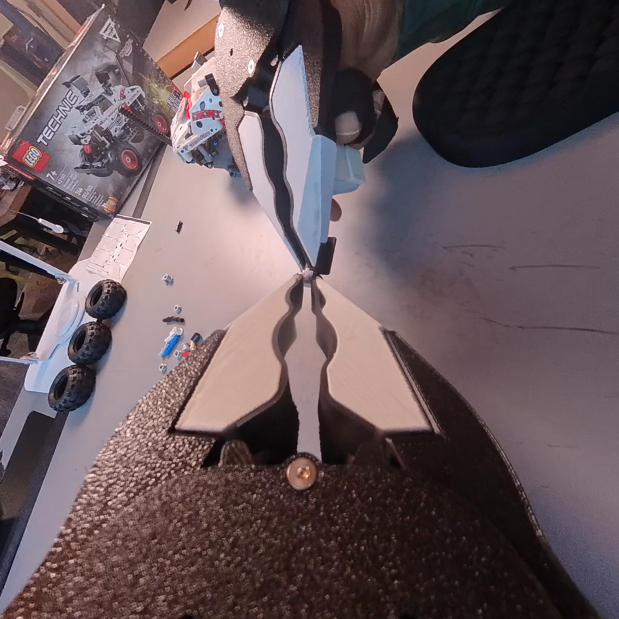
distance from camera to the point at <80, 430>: 31.5 centimeters
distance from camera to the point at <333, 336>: 9.6 centimeters
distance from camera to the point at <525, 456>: 13.0 centimeters
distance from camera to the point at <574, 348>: 13.4 centimeters
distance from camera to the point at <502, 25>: 19.3 centimeters
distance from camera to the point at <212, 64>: 25.8 centimeters
